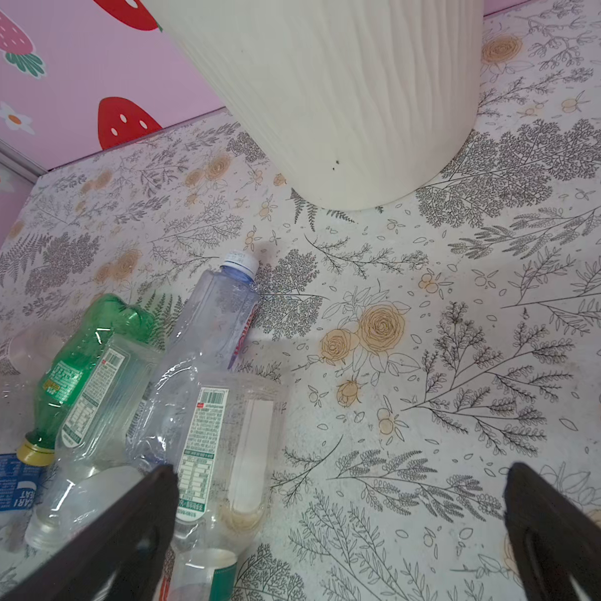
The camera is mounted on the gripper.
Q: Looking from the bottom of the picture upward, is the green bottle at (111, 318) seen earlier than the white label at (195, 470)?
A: No.
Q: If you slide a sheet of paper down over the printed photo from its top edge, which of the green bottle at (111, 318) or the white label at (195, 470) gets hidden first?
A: The green bottle.
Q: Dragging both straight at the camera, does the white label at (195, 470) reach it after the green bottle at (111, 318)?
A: No.
